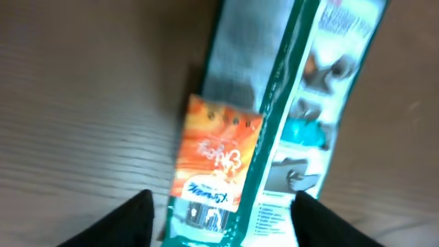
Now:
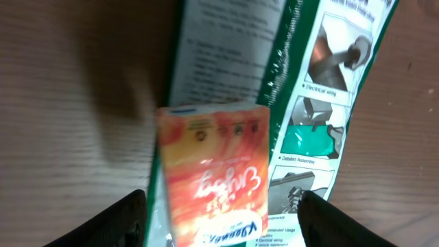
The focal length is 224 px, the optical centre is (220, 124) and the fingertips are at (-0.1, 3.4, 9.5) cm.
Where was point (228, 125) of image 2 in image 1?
[230, 115]
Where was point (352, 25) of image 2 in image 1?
[336, 49]
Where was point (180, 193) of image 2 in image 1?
[186, 148]
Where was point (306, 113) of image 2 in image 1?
[301, 110]
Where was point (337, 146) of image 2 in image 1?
[327, 140]
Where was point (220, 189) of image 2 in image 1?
[211, 156]
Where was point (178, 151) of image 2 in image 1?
[195, 120]
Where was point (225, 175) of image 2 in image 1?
[217, 148]
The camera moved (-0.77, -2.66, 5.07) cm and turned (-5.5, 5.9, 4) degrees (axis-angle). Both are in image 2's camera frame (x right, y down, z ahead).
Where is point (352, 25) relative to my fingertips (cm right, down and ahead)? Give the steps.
In image 1: (336, 49)
Lens distortion: small
With the camera's turn undone = (336, 49) rotated by (5.5, -5.9, -4) degrees = (306, 21)
Disparity in x = 306 − 352 = -46 px
Pixels from centre = 306 − 220 = 86 px
Depth = (focal length × move right − pixels from centre × move ahead) / disparity = (224 × (-0.77) − 86 × 5.07) / (-46) = (-172.48 − 436.02) / (-46) = -608.5 / (-46) = 13.2 cm
Right of the camera = (x − centre x) × depth / focal length = (352 − 220) × 13.2 / 224 = 7.8 cm
Down from the camera = (y − centre y) × depth / focal length = (25 − 124) × 13.2 / 224 = -5.8 cm
From the fingertips = (right, down, depth) − fingertips = (7.8, -5.8, 13.2) − (-0.1, 3.4, 9.5) = (7.9, -9.2, 3.7) cm
Is that point where the fingertips would close? no
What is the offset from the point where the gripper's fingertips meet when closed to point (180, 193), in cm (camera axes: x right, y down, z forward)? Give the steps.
In image 1: (186, 148)
Lens distortion: small
With the camera's turn undone = (186, 148) rotated by (5.5, -5.9, -4) degrees = (163, 130)
Disparity in y = 130 − 193 = -63 px
Pixels from centre = 130 − 124 = 6 px
Depth = (focal length × move down − pixels from centre × move ahead) / disparity = (224 × (-2.66) − 6 × 5.07) / (-63) = (-595.84 − 30.42) / (-63) = -626.26 / (-63) = 9.9 cm
Right of the camera = (x − centre x) × depth / focal length = (180 − 220) × 9.9 / 224 = -1.8 cm
Down from the camera = (y − centre y) × depth / focal length = (193 − 124) × 9.9 / 224 = 3.0 cm
From the fingertips = (right, down, depth) − fingertips = (-1.8, 3.0, 9.9) − (-0.1, 3.4, 9.5) = (-1.7, -0.4, 0.4) cm
Is that point where the fingertips would close? yes
